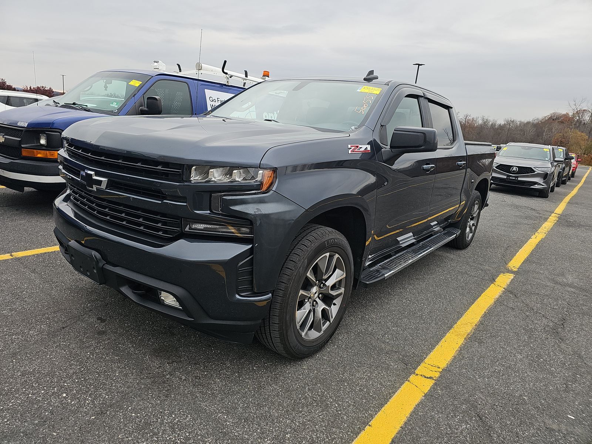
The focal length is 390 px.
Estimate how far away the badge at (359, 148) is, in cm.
233.5
